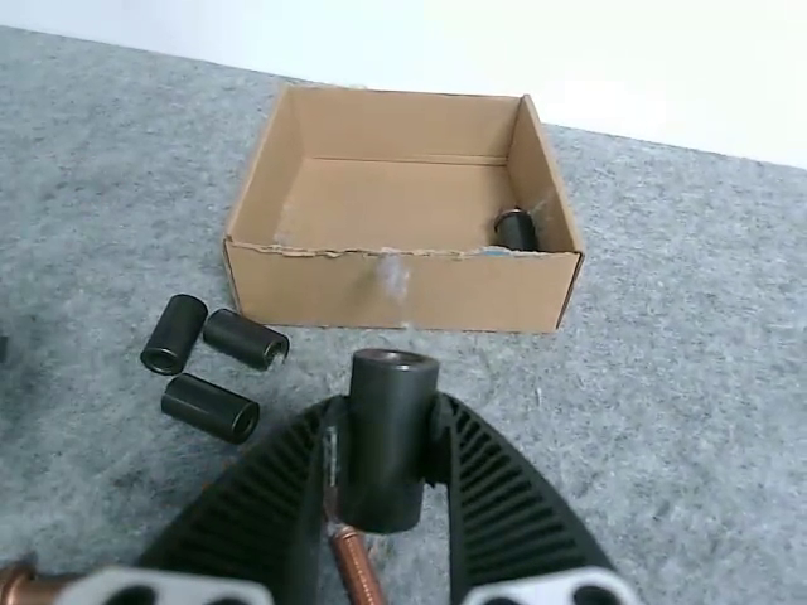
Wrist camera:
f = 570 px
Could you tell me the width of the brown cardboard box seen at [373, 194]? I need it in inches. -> 5.9 in
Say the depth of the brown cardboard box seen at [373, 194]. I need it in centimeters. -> 35.0 cm
